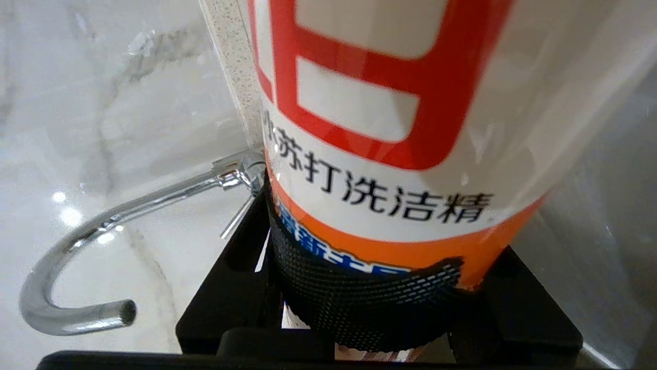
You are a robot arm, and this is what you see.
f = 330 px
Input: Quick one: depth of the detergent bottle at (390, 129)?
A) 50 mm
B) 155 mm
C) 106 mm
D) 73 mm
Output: A)
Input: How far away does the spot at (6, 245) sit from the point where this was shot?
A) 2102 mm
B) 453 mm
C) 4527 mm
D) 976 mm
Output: B)
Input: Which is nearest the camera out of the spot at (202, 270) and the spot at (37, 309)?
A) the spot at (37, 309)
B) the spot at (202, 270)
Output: A)
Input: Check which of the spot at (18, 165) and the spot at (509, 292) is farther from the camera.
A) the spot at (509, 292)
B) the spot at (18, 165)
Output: B)
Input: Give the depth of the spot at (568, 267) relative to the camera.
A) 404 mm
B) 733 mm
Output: A)
